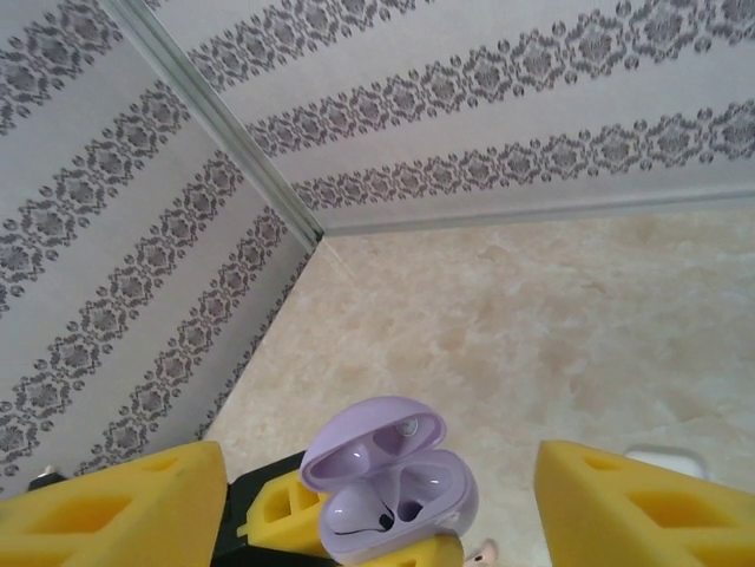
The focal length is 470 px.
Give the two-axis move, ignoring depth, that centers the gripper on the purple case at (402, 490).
The offset is 0.7 cm to the right and 4.2 cm down.

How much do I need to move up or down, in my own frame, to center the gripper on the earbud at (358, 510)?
Approximately 4.7 cm down.

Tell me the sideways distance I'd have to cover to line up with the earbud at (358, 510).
It comes to 0.6 cm to the left.

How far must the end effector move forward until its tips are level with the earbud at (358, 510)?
2.7 cm in the pointing direction.

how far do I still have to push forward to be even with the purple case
Approximately 3.0 cm.

